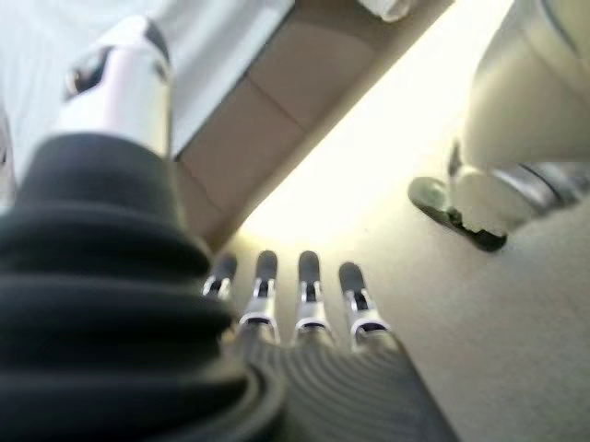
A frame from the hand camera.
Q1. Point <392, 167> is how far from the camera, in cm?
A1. 62.1 cm

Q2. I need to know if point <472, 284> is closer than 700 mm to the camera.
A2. yes

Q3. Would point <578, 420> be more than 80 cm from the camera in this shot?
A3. no

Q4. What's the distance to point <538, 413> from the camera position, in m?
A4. 0.481 m

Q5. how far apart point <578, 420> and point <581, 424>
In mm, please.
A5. 8 mm

